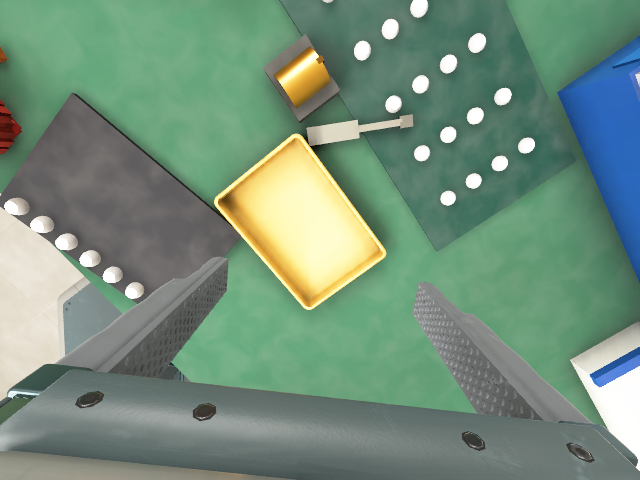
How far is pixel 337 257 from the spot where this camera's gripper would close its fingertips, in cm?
22.6

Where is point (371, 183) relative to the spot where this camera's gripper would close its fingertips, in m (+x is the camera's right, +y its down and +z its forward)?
(0.069, -0.109, 0.203)

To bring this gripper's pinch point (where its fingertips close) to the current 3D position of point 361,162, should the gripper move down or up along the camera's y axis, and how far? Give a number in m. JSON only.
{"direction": "up", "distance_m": 0.135}

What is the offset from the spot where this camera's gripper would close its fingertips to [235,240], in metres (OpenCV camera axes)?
(-0.118, -0.031, 0.208)

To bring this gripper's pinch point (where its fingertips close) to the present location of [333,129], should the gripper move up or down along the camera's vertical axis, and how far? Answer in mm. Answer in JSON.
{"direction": "up", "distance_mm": 172}

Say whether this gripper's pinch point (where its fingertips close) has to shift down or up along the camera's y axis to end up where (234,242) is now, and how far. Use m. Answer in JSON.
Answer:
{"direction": "up", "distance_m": 0.028}

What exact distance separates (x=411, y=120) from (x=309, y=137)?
0.13 metres

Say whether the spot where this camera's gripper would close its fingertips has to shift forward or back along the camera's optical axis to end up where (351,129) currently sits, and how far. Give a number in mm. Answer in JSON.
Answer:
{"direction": "forward", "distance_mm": 175}

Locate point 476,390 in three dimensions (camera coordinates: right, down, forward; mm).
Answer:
(65, 62, 124)

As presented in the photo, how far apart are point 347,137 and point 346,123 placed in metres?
0.02

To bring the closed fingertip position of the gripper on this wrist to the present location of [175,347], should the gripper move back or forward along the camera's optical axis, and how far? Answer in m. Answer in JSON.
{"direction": "back", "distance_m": 0.075}

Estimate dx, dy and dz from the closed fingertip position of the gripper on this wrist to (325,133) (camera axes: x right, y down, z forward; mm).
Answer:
(5, -167, 177)

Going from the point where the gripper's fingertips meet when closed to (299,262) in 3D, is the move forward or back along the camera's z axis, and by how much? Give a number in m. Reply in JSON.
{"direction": "forward", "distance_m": 0.224}

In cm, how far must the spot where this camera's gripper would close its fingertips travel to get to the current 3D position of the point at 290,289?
21.6

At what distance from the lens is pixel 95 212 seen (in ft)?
1.30

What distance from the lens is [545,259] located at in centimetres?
45.0

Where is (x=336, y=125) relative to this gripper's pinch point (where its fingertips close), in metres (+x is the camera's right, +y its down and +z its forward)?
(0.019, -0.176, 0.174)

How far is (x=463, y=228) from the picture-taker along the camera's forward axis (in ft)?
1.40

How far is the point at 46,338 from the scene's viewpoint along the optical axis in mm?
1233
